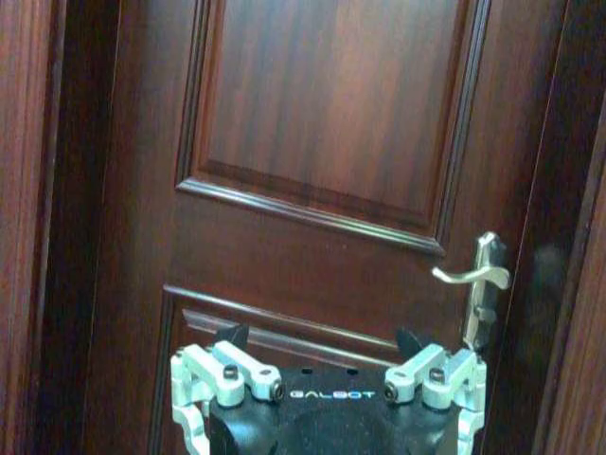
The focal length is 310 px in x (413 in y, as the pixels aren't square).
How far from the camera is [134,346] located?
52.1cm

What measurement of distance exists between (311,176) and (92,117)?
335mm

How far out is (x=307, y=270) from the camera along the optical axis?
0.51 m

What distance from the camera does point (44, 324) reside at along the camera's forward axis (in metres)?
0.42

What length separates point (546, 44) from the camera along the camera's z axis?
472 millimetres

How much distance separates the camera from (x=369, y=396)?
13.0cm

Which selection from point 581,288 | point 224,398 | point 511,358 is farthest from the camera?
point 511,358

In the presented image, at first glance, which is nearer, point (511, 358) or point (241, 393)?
point (241, 393)

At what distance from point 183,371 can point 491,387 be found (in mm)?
516

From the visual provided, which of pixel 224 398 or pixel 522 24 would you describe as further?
pixel 522 24

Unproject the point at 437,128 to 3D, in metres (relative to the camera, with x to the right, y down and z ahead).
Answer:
(0.206, -0.122, 0.486)

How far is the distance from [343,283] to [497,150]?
11.47 inches

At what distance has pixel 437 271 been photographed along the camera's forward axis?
451mm

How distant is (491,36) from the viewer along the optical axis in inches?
18.67

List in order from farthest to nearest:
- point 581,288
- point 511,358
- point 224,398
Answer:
point 511,358 → point 581,288 → point 224,398

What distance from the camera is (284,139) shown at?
1.623 feet

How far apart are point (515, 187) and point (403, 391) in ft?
1.56

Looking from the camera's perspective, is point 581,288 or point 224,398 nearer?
point 224,398

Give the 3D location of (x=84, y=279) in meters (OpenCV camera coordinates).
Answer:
(-0.352, 0.056, 0.483)

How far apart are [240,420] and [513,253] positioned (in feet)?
1.69

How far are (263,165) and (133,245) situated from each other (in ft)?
0.79

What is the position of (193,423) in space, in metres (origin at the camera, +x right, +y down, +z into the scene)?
(-0.055, 0.069, 0.148)

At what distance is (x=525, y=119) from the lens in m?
0.48
